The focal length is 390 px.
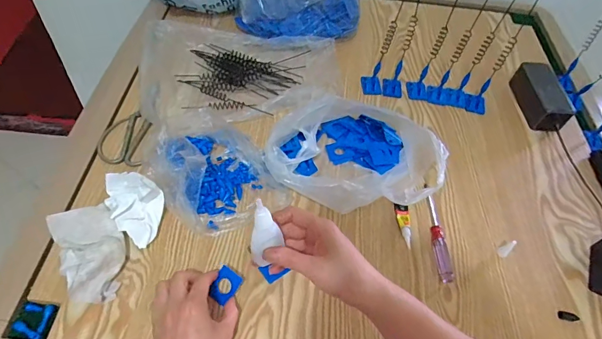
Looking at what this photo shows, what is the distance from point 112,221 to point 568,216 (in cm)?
66.4

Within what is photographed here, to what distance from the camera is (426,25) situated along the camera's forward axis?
877 mm

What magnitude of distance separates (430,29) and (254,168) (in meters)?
0.55

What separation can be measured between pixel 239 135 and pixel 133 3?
989 mm

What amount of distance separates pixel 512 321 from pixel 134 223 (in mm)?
502

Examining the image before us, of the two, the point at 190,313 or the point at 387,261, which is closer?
the point at 190,313

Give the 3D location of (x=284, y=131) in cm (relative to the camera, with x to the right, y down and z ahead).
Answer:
(-2.4, -5.4, 55.4)

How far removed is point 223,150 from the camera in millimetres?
618

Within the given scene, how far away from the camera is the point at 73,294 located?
428mm

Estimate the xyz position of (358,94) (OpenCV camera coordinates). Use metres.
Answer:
(0.108, -0.140, 0.736)

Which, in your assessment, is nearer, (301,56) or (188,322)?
(188,322)

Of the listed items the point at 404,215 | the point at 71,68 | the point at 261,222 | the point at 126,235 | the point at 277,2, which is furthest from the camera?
the point at 71,68

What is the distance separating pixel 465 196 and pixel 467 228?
5.5cm

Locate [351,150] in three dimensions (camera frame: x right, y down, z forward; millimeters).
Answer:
(82, -30, 632)

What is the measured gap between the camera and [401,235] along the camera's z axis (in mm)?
553

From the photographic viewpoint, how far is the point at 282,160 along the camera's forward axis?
564 millimetres

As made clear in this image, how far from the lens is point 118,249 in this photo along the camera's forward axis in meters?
0.47

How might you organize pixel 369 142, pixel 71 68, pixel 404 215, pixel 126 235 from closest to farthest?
1. pixel 126 235
2. pixel 404 215
3. pixel 369 142
4. pixel 71 68

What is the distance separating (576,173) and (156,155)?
26.16 inches

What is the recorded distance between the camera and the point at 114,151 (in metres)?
0.60

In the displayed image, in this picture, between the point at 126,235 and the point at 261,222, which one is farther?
the point at 126,235

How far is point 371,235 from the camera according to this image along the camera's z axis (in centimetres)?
55.3

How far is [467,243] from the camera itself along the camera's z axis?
562 mm
